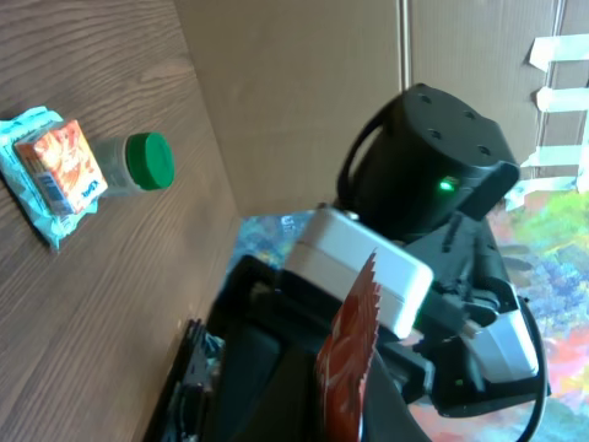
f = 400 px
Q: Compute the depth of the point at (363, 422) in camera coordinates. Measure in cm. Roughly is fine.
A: Estimated at 6 cm.
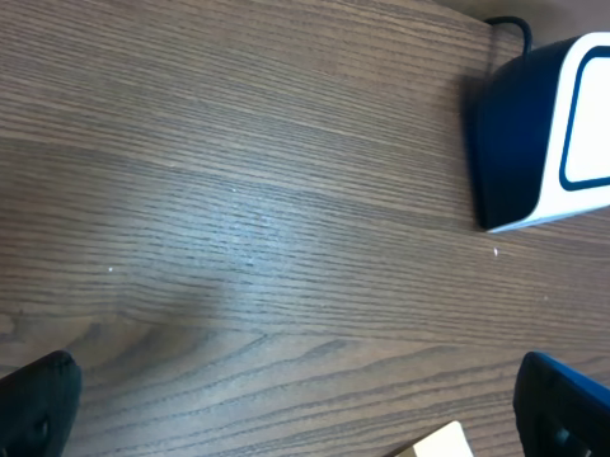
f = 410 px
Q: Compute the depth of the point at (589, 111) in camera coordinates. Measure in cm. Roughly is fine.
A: Estimated at 25 cm.
